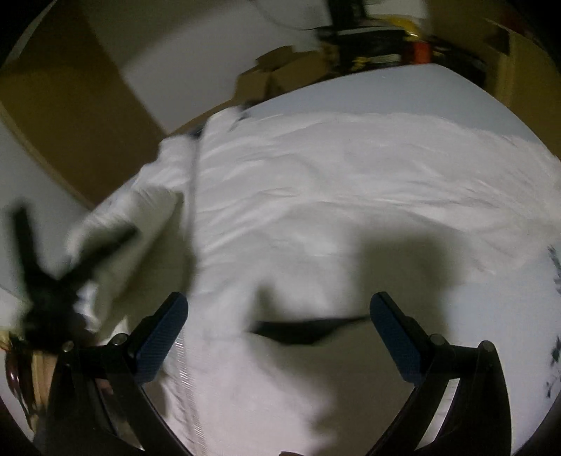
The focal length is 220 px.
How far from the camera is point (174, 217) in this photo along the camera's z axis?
0.913ft

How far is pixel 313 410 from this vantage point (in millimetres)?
112

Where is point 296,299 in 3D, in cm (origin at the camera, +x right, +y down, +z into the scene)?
(1.4, 5.4, 17.4)

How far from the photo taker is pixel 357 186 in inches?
8.73

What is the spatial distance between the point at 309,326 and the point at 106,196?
3.926 feet

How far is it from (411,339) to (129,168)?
1509mm

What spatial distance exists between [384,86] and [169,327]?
1.671ft

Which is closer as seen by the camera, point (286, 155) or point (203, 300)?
point (203, 300)

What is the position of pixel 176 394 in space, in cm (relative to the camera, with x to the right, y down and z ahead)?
(-11.0, 17.0, 16.1)

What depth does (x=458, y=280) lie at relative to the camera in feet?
0.434

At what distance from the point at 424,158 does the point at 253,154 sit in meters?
0.237

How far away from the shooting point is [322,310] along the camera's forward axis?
163 mm

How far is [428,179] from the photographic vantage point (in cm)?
19.2

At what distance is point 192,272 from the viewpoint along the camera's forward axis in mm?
232

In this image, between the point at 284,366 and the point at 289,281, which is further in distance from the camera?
the point at 289,281

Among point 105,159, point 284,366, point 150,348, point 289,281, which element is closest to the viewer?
point 150,348

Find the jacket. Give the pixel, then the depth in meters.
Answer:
[333, 182], 0.235 meters

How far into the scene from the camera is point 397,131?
0.238 meters
